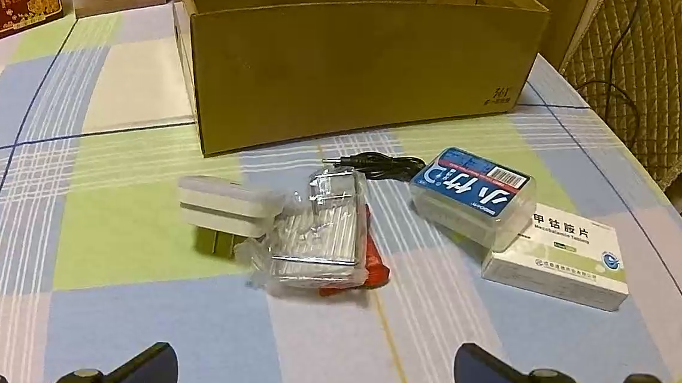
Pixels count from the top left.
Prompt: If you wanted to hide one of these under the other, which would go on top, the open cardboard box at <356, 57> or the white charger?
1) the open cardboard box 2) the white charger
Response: 1)

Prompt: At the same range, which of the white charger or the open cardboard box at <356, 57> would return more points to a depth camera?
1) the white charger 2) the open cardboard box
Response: 2)

